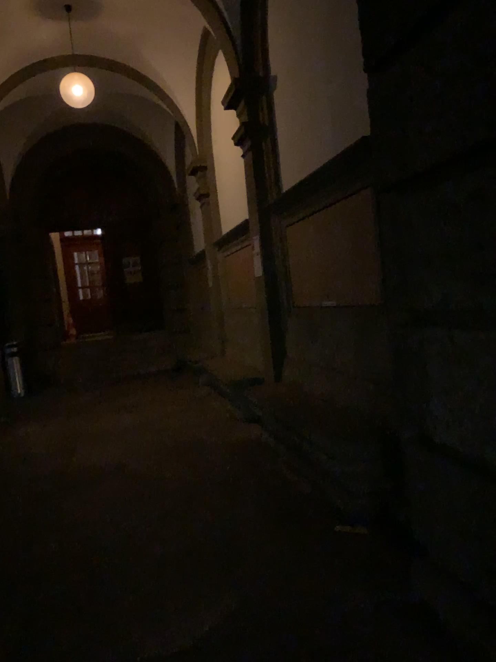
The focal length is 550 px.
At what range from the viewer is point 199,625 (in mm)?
2398

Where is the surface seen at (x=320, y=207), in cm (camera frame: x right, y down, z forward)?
(58, -92, 435)

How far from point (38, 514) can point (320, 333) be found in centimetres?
252

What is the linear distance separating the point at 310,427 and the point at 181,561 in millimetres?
1522

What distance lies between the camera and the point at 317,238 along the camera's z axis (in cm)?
446

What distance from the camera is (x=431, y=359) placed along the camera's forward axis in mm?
2129

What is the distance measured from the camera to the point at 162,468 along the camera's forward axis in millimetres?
4695

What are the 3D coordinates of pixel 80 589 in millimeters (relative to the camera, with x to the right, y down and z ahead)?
(-849, 1351, 2811)

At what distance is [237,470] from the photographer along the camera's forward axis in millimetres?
4453

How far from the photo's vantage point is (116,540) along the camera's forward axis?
3.36 metres

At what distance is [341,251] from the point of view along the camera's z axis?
4.08 meters

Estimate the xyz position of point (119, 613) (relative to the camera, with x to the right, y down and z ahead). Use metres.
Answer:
(-0.59, 1.34, 2.56)

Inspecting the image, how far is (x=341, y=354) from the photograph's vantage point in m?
4.22

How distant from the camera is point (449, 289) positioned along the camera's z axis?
196 cm
